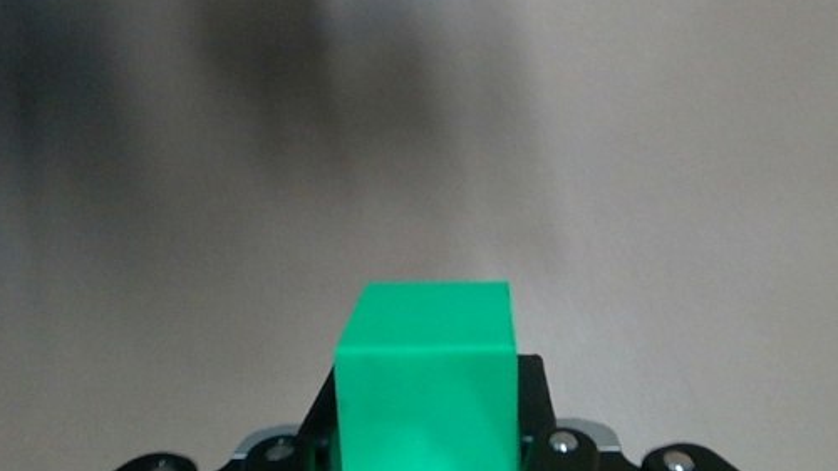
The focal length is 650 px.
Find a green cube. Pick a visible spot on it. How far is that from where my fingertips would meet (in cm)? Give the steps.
Where the fingertips would meet: pixel (437, 391), depth ≈ 16.4 cm
Green cube: pixel (426, 357), depth ≈ 12.2 cm
Ahead = object depth − fingertip depth = 12.2 − 16.4 = -4.2 cm
Right of the fingertips ≈ 0.1 cm
Down from the fingertips ≈ -2.2 cm
Total distance = √(ahead² + right² + down²) = √((-4.2)² + 0.1² + (-2.2)²) = 4.7 cm
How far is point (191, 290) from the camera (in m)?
0.275
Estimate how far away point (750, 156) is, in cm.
28.1
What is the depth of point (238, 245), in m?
0.276
